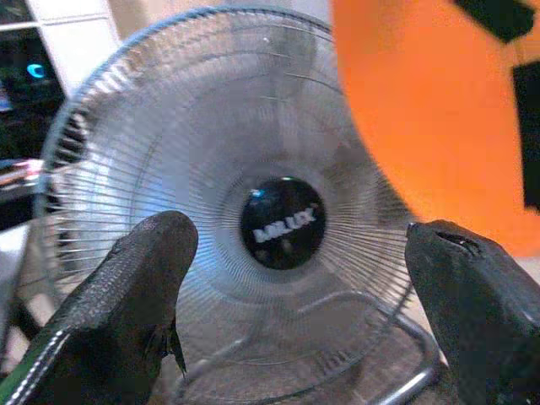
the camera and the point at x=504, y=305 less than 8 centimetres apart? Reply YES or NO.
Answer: YES.
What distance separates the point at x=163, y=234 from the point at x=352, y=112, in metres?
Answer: ~0.195 metres.
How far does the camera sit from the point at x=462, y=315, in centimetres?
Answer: ~7.2 centimetres.
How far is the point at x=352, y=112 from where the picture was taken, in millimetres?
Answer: ~241 millimetres.
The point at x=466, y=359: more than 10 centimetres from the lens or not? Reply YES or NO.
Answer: NO.
